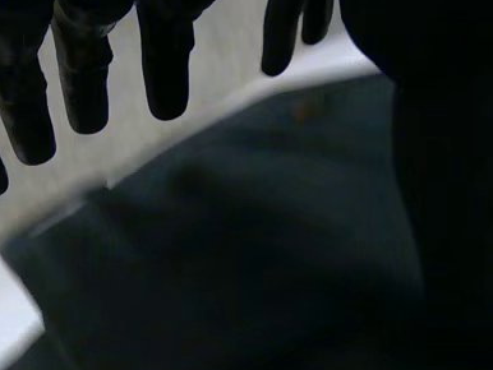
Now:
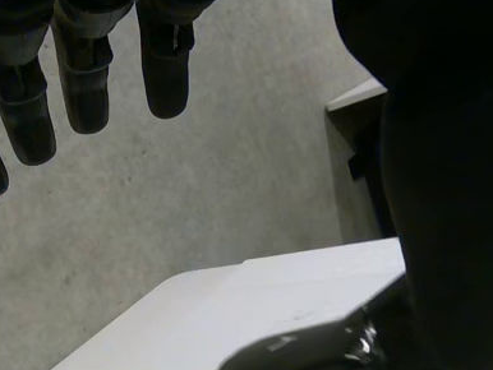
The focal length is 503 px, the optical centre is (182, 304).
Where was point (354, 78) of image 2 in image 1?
out of view
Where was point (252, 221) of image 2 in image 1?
out of view
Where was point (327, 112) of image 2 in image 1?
out of view
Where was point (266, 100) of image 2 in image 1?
out of view
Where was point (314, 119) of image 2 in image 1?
out of view
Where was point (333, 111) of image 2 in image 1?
out of view
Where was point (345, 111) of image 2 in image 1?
out of view
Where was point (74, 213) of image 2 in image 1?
out of view
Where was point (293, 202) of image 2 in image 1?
out of view
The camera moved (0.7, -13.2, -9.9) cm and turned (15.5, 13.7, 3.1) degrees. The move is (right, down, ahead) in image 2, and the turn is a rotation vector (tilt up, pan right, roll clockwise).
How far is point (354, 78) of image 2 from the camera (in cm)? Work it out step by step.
In image 1: out of view, so can't triangulate
Estimated depth ≈ 189.3 cm
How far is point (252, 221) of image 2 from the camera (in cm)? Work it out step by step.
In image 1: out of view, so can't triangulate
Estimated depth ≈ 128.2 cm
